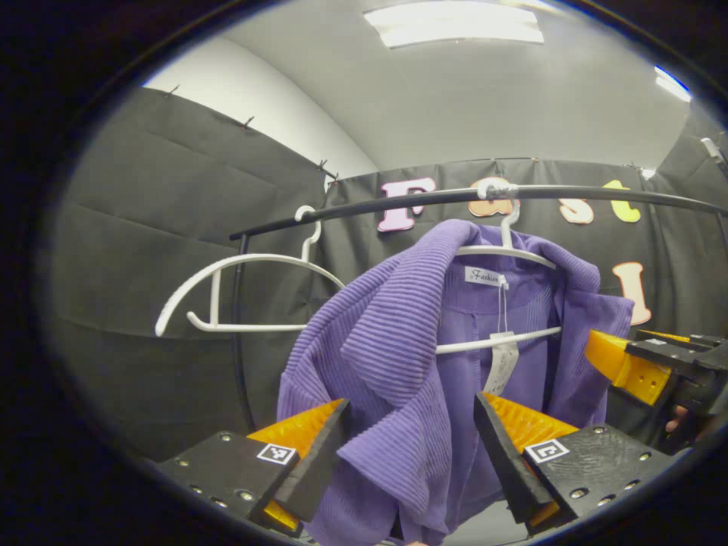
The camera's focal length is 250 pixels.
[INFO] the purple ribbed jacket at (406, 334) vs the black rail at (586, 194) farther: black rail
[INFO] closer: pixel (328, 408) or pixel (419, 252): pixel (328, 408)
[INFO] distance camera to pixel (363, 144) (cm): 311.9
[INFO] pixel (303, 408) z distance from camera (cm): 14.4
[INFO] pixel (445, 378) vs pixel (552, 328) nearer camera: pixel (445, 378)
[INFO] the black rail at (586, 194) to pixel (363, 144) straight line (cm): 357.2
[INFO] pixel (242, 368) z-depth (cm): 44.9
